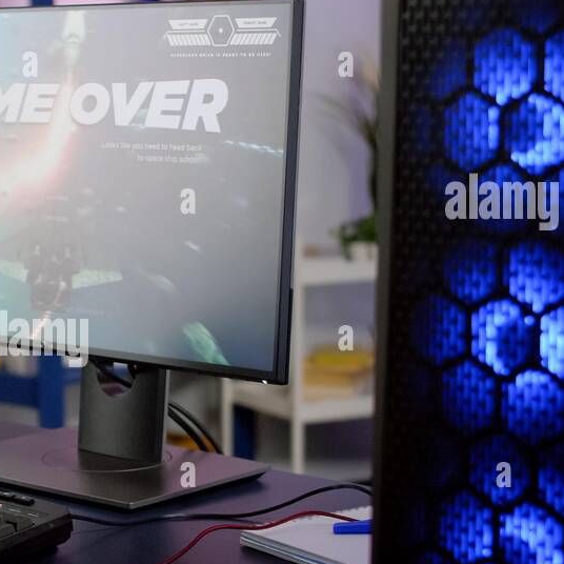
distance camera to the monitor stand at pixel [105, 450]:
7.0 feet.
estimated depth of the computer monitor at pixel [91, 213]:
6.7 feet.
